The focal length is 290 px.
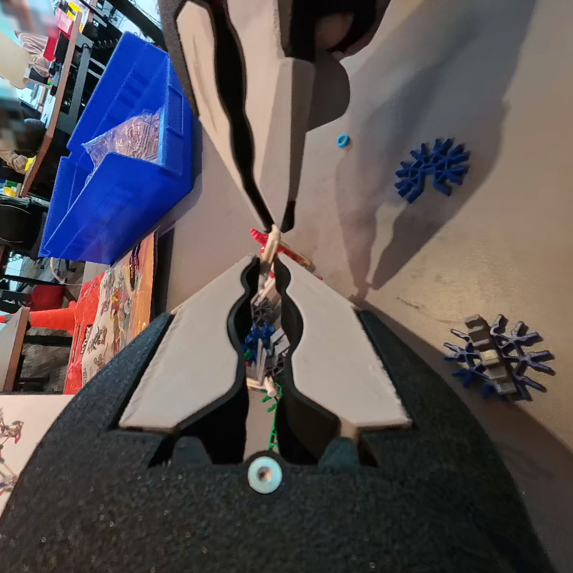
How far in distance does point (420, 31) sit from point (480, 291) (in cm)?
18.7

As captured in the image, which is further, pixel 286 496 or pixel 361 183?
pixel 361 183

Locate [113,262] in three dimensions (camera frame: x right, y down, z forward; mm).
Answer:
(-315, -43, 513)

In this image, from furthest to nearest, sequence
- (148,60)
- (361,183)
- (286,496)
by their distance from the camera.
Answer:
(148,60), (361,183), (286,496)

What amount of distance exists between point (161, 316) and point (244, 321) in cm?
2.7

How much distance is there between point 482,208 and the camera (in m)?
0.16

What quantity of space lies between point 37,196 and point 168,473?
128.12 inches

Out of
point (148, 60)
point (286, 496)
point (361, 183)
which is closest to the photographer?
point (286, 496)

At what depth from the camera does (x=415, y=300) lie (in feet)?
0.56

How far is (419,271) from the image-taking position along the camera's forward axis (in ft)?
0.56

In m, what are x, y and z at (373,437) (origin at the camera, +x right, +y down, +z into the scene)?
(0.018, 0.031, 0.062)

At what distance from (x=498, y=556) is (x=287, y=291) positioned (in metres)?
0.08

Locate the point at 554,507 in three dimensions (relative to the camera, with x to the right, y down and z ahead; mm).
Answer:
(103, 86, 119)

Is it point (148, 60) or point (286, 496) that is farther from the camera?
point (148, 60)

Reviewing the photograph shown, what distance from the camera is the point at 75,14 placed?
2052mm

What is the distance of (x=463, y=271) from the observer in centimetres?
15.8

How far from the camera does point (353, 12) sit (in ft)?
0.36

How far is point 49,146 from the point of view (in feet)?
5.91

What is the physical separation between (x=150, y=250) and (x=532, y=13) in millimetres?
373

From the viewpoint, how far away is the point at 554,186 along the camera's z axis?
142 millimetres

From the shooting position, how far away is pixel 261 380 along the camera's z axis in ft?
0.61

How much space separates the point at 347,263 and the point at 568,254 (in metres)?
0.11
